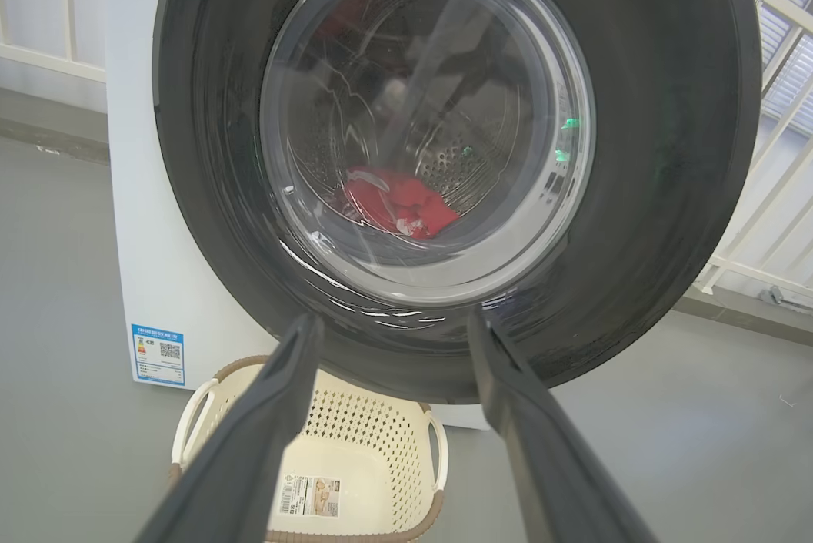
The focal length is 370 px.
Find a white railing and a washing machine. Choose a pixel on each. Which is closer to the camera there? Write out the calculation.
White railing: at (63, 64), depth ~ 81.6 cm
Washing machine: at (524, 155), depth ~ 40.4 cm
Comparison: 40.4 < 81.6
Answer: washing machine
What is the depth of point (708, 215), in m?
0.24
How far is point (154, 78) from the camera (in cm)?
31.1
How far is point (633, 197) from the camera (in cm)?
26.5
